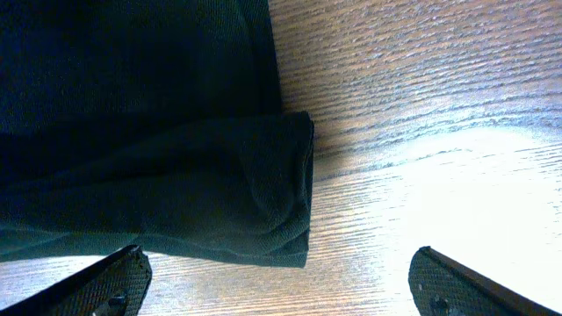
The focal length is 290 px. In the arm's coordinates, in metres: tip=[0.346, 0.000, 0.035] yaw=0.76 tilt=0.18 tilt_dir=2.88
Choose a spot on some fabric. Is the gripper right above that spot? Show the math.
Fabric: pixel (156, 154)
Spot straight below the gripper: (285, 219)
Gap right in the picture ≈ -0.060 m
Gap up in the picture ≈ 0.025 m
Picture right, in the arm's axes = (cos(yaw), sin(yaw)) = (cos(0.76), sin(0.76)) = (0.725, 0.689)
Picture up, in the arm's axes = (-sin(yaw), cos(yaw)) = (-0.689, 0.725)
Move = gap right × picture right + gap up × picture up = -0.060 × (0.725, 0.689) + 0.025 × (-0.689, 0.725) = (-0.061, -0.023) m
Goal = tip + move = (0.346, 0.000) + (-0.061, -0.023) = (0.285, -0.023) m
Distance to move = √((-0.061)² + (-0.023)²) = 0.065 m
Lined up (within 0.02 m)? 0.065 ≥ 0.02, so no
